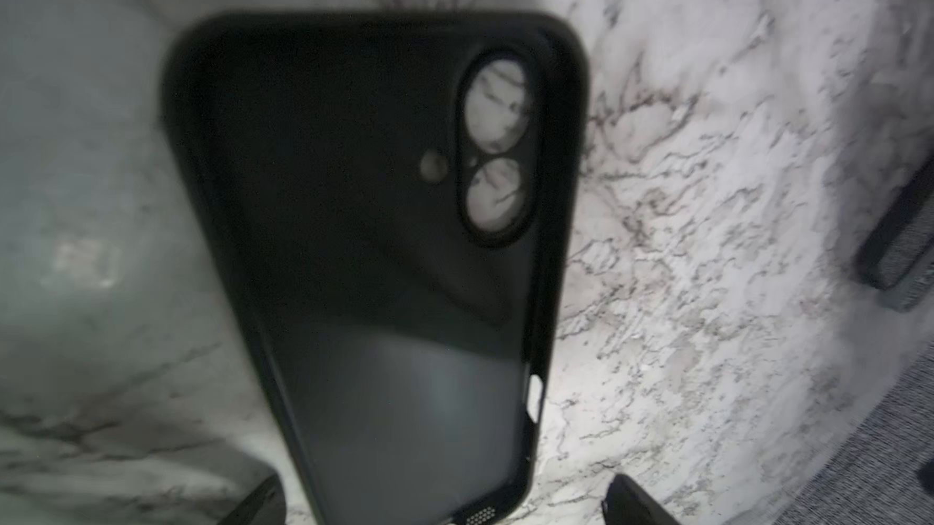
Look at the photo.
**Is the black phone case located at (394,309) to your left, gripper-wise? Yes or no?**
yes

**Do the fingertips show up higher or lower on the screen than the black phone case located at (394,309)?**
lower

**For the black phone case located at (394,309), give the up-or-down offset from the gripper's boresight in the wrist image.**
up by 1.8 inches

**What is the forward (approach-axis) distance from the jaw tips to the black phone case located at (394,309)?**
0.5 inches

